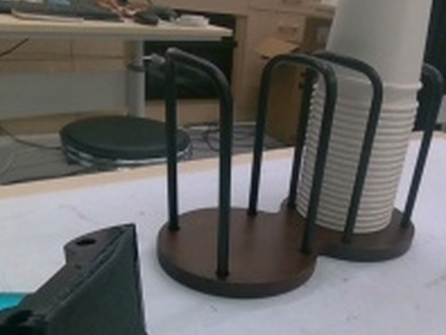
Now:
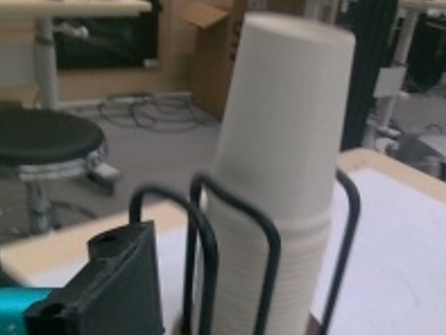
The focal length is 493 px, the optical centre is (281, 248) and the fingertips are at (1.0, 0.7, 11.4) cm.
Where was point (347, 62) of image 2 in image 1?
out of view
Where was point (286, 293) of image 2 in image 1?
[381, 154]
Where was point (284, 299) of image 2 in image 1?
[381, 155]
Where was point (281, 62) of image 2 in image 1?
out of view
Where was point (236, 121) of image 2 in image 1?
[348, 8]
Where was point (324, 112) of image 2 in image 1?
out of view
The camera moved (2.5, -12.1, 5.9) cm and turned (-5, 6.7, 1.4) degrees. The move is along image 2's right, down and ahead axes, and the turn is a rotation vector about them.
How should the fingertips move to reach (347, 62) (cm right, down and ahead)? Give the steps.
In image 1: out of view, so can't triangulate
Depth ≈ 23.2 cm
Right of the camera = (x - centre x) × depth / focal length = (347 - 281) × 23.2 / 493 = 3.1 cm
Down from the camera = (y - centre y) × depth / focal length = (62 - 248) × 23.2 / 493 = -8.8 cm
From the fingertips = (right, down, depth) - fingertips = (3.1, -8.8, 23.2) - (1.0, 0.7, 11.4) = (2.1, -9.5, 11.8) cm
Between the fingers? no
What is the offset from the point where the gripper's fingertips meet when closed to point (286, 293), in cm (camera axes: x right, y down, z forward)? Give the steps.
In image 1: (381, 154)
Lens distortion: small
With the camera's turn undone = (381, 154) rotated by (5, -6.7, -1.4) degrees = (321, 109)
Shift in y = 109 - 293 = -184 px
Pixels from centre = 109 - 248 = -139 px
Depth = (focal length × move down - pixels from centre × move ahead) / shift = (493 × (-12.1) - (-139) × 5.9) / (-184) = (-5965.3 - (-820.1)) / (-184) = -5145.2 / (-184) = 28.0 cm
Right of the camera = (x - centre x) × depth / focal length = (286 - 281) × 28.0 / 493 = 0.3 cm
Down from the camera = (y - centre y) × depth / focal length = (293 - 248) × 28.0 / 493 = 2.6 cm
From the fingertips = (right, down, depth) - fingertips = (0.3, 2.6, 28.0) - (1.0, 0.7, 11.4) = (-0.7, 1.9, 16.6) cm
Between the fingers? no
